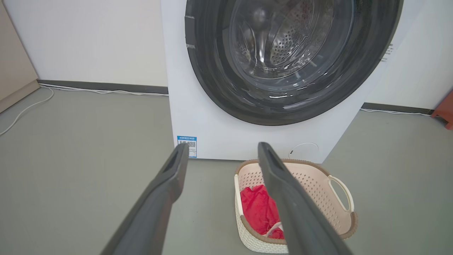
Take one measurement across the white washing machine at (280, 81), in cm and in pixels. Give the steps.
Actual span ~ 62.4 cm
Edge pixels: (167, 81), (378, 81)
Span in pixels = 378 - 167 = 211 px
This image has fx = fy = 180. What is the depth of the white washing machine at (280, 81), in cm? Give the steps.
Depth = focal length * actual span / span in pixels = 180 * 62.4 / 211 = 53.2 cm
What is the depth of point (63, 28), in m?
0.88
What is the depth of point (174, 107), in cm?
54.7
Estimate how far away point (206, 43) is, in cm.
41.9
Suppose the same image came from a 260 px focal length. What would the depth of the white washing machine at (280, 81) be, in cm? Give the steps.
Depth = focal length * actual span / span in pixels = 260 * 62.4 / 211 = 76.9 cm
